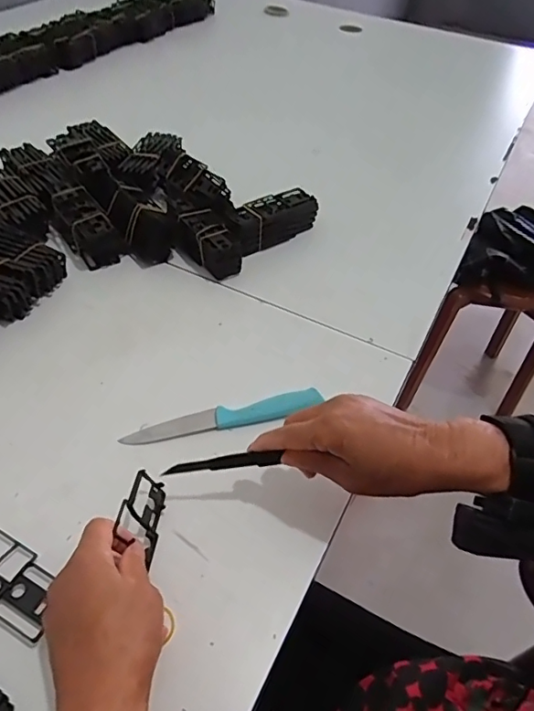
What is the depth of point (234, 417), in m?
0.47
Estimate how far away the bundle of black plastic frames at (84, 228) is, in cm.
62.7
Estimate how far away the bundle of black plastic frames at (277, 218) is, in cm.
66.5
